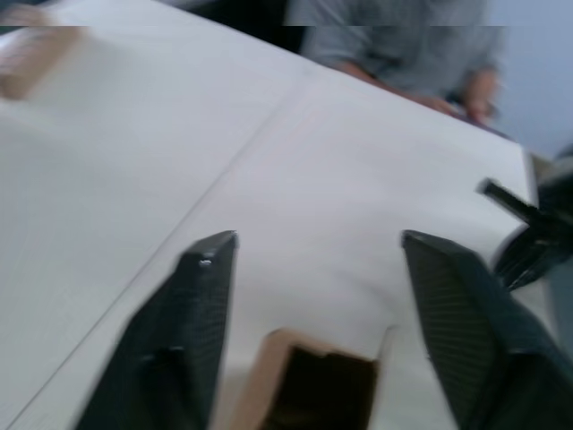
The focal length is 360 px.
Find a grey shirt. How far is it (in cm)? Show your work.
Position in the image: (423, 47)
Edge pixels: (303, 48), (500, 48)
Apparent size = 500 - 303 = 197 px
Real size ≈ 50.7 cm
Depth = focal length * real size / apparent size = 360 * 50.7 / 197 = 92.6 cm
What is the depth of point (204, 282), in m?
0.068
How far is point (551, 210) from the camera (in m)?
0.232
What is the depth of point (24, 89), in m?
0.410
